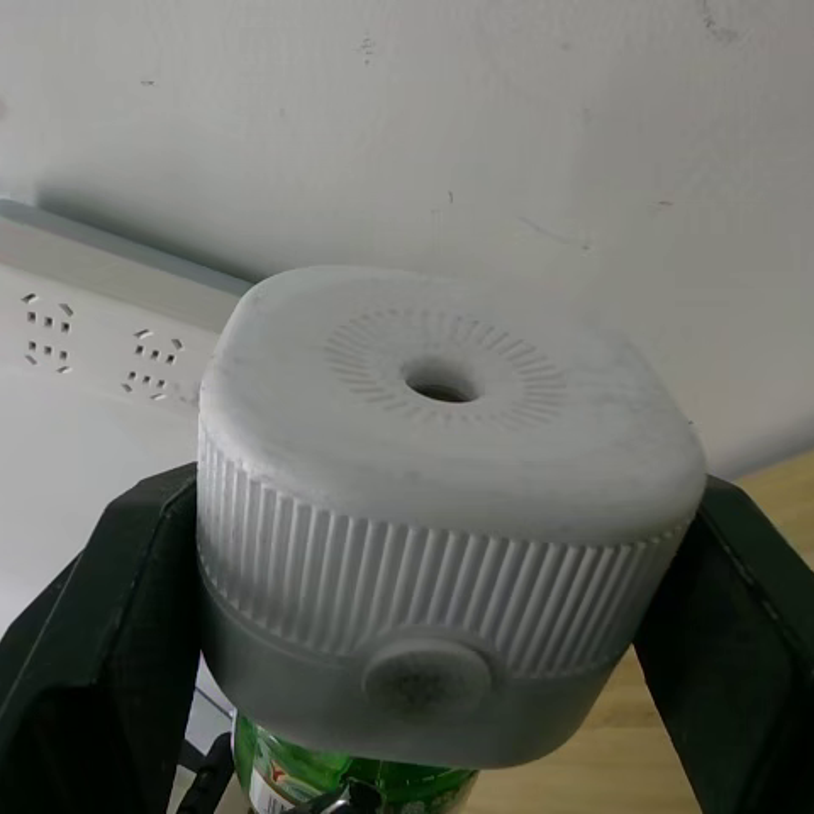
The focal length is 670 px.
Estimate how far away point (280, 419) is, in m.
0.07
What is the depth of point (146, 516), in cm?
7.6
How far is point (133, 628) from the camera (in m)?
0.06
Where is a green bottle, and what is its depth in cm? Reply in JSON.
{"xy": [334, 784], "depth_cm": 9.0}
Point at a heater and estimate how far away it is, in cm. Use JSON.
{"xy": [443, 511], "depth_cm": 6.2}
